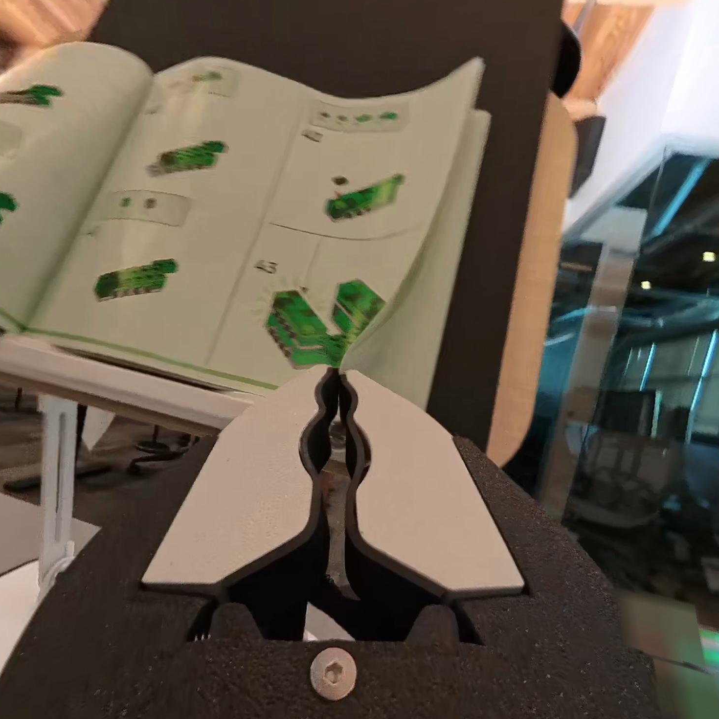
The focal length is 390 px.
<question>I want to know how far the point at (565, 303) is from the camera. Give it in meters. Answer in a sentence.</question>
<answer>Along the camera's viewing axis, the point at (565, 303) is 3.813 meters out.</answer>
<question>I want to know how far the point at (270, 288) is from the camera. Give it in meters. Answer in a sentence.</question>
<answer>Along the camera's viewing axis, the point at (270, 288) is 0.187 meters out.</answer>
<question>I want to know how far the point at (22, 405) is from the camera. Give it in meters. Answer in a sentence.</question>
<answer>Along the camera's viewing axis, the point at (22, 405) is 3.102 meters out.</answer>
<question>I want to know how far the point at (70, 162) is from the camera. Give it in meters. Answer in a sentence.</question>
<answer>Along the camera's viewing axis, the point at (70, 162) is 0.197 meters out.</answer>
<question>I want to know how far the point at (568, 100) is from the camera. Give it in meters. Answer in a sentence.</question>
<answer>Along the camera's viewing axis, the point at (568, 100) is 3.430 meters out.</answer>
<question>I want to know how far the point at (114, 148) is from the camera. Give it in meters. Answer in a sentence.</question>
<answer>Along the camera's viewing axis, the point at (114, 148) is 0.222 meters out.</answer>
